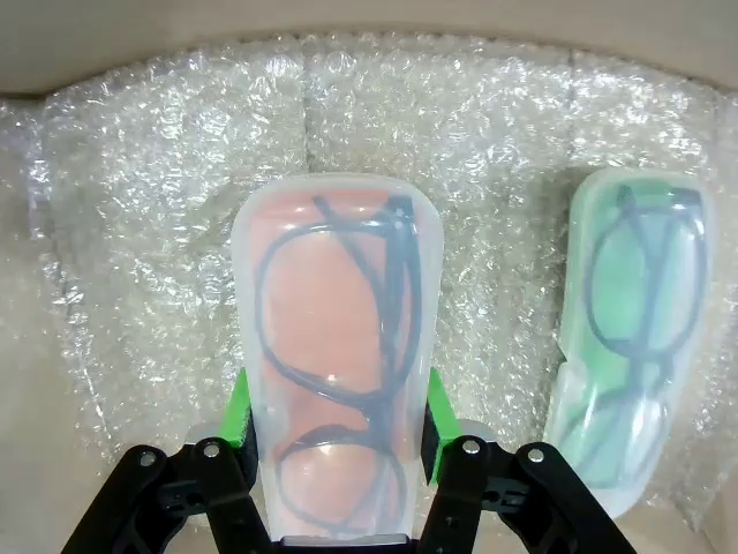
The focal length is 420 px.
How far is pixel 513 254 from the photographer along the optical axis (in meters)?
0.15

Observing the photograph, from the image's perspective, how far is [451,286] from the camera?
152mm

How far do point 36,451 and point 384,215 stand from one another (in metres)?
0.18

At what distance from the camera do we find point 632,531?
0.18m

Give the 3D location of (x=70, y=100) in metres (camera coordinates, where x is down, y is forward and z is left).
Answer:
(-0.069, 0.116, 0.112)

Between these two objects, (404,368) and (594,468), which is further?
(594,468)

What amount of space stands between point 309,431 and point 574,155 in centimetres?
13.1

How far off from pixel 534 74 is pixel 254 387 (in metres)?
0.14

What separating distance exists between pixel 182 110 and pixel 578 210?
0.14 metres

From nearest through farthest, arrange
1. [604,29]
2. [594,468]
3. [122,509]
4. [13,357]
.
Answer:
[122,509] < [604,29] < [13,357] < [594,468]

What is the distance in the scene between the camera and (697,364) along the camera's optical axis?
0.516 ft

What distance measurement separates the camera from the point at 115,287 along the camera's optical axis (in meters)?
0.15

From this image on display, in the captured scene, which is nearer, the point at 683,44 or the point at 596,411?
the point at 683,44

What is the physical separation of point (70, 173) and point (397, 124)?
5.18 inches

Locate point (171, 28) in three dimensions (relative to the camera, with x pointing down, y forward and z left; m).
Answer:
(-0.073, 0.093, 0.056)

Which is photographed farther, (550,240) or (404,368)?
(550,240)

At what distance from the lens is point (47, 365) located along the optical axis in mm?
146

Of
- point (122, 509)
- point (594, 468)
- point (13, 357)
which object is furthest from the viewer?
point (594, 468)

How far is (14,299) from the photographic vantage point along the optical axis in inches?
4.98

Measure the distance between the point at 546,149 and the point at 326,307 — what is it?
3.68 inches

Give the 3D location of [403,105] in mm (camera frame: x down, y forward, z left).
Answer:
(-60, 129, -11)

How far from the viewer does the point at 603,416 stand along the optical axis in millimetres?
141

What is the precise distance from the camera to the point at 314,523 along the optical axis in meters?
0.13
